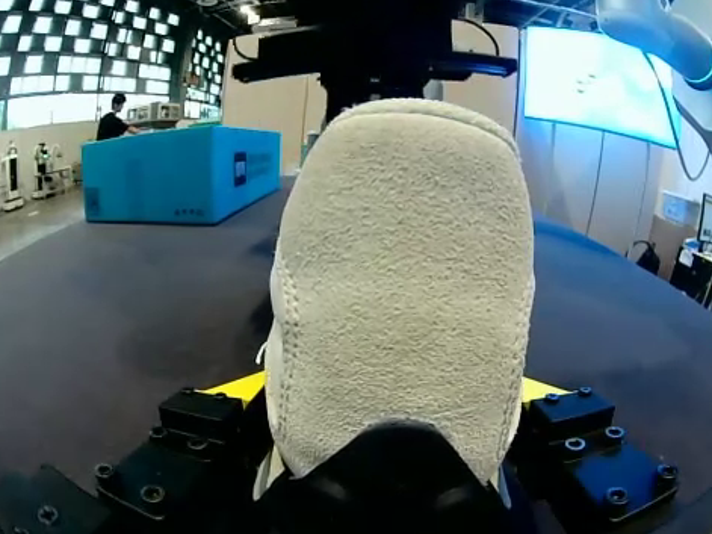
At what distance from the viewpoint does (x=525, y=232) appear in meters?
0.072

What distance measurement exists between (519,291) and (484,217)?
0.021 meters

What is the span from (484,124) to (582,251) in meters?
0.447

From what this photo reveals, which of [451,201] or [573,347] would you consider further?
[573,347]

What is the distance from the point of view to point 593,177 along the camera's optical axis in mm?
1906

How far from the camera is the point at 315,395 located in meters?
0.074

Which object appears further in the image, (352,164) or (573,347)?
(573,347)

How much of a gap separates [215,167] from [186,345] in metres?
0.308

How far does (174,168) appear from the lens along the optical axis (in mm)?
394

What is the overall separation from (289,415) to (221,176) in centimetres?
43.0

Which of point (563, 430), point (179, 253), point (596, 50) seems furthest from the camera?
point (596, 50)

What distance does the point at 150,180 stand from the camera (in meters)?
0.401

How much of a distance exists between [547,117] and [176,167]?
200.6 cm

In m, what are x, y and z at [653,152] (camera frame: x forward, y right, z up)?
(1.628, 2.417, 0.928)

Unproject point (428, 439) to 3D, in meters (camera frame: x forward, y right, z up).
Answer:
(0.064, 0.016, -0.039)

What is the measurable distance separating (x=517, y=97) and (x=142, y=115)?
405.1 centimetres

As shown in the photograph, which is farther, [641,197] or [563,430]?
[641,197]

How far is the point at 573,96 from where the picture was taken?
4.579 ft

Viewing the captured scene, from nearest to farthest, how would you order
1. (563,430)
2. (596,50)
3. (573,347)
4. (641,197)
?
(563,430), (573,347), (596,50), (641,197)

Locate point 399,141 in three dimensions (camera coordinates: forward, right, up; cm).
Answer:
(7.1, 1.0, 3.0)

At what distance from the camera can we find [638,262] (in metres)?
1.818

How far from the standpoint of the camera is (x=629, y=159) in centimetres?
174.3

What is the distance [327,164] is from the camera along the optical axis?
0.245 feet
